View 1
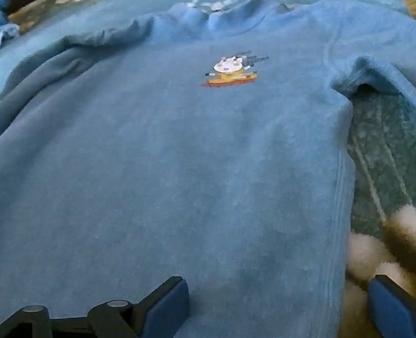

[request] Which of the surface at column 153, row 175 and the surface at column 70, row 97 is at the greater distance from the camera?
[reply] the surface at column 70, row 97
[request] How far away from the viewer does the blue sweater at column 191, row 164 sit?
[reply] The camera is 22.5 centimetres from the blue sweater at column 191, row 164.
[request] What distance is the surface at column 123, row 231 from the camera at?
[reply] The surface at column 123, row 231 sits about 19.8 centimetres away.
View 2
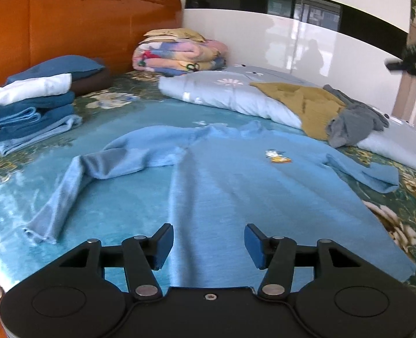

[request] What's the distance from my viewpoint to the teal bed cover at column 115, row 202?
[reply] It's 26.8 centimetres away.
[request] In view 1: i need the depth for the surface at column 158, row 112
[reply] Around 28.0 centimetres.
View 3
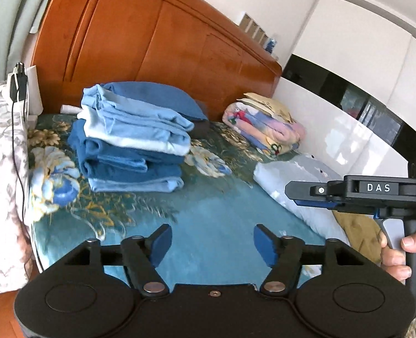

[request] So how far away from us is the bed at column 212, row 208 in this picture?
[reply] Close to 51.2 centimetres.
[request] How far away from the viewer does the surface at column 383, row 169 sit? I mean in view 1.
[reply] The surface at column 383, row 169 sits about 19.6 centimetres away.
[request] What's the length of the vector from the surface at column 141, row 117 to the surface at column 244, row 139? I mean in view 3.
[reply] About 88.7 centimetres apart.
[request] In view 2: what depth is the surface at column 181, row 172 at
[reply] Roughly 32.0 centimetres from the viewpoint.
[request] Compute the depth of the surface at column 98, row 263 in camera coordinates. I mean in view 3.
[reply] That's 6.6 centimetres.
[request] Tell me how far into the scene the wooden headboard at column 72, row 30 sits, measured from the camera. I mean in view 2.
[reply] Its depth is about 68.4 centimetres.
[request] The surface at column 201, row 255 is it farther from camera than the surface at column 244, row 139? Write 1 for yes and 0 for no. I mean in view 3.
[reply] 0
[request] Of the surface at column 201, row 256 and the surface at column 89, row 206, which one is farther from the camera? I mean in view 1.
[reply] I think the surface at column 89, row 206.
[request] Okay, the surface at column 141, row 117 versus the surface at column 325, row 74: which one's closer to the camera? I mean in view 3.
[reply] The surface at column 141, row 117.
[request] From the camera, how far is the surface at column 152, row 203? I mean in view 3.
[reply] Maybe 42.6 centimetres.
